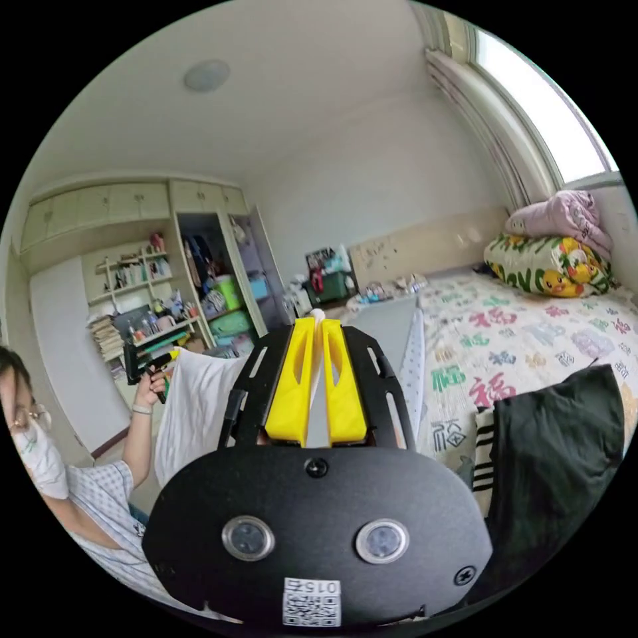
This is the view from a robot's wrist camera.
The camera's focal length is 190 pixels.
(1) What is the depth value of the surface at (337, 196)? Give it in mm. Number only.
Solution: 2356
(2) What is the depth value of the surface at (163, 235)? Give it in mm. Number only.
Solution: 2160
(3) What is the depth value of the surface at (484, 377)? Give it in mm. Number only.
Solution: 406
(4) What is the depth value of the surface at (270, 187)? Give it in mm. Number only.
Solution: 2722
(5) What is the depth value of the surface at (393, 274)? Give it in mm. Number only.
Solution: 2317
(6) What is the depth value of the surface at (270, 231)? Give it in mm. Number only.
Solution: 3002
